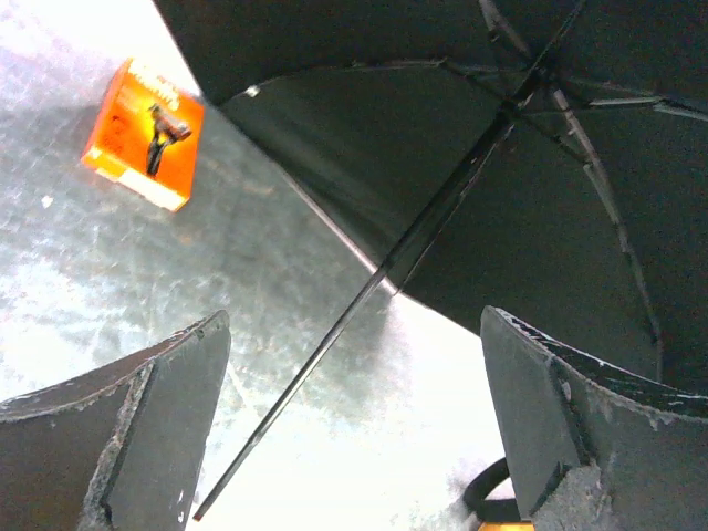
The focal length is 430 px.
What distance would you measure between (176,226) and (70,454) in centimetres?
42.4

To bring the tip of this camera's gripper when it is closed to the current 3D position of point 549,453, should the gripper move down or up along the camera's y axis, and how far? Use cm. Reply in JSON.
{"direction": "down", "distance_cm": 2.2}

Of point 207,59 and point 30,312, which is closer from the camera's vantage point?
point 30,312

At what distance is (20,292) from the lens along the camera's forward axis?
0.306 metres

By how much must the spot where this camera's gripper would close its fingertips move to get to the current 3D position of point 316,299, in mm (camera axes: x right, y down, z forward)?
(-58, 25, 451)

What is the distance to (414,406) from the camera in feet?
2.185

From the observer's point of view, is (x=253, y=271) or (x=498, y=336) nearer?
(x=498, y=336)

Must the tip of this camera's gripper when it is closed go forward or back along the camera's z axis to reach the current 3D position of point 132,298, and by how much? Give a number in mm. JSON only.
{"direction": "forward", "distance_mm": 226}

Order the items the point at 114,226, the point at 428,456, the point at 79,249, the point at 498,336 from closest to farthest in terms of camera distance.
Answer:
1. the point at 498,336
2. the point at 79,249
3. the point at 114,226
4. the point at 428,456

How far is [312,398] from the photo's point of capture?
49.3 centimetres

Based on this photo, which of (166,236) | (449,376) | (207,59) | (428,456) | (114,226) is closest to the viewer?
(114,226)

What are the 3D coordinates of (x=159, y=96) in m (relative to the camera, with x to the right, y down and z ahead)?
(-0.237, -0.201, 0.507)

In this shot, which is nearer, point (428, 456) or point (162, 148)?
point (162, 148)

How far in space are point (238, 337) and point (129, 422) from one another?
37.6 centimetres

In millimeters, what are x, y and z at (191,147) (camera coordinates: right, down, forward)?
(-199, -141, 509)

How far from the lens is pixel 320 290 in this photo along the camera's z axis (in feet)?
2.019

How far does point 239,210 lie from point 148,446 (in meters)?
0.492

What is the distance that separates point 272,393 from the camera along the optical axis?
0.450 m

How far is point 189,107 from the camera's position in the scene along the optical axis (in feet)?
1.784

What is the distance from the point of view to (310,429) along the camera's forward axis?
1.532 feet

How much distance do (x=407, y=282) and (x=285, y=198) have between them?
0.256 meters

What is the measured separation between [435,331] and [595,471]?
0.814 m

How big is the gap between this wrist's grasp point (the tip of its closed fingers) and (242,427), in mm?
300

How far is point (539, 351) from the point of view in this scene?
0.347ft

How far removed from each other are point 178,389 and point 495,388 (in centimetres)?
9.2

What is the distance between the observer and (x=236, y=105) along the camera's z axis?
615 mm

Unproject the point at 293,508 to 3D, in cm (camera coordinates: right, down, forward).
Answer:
(-6.2, 22.4, 39.9)
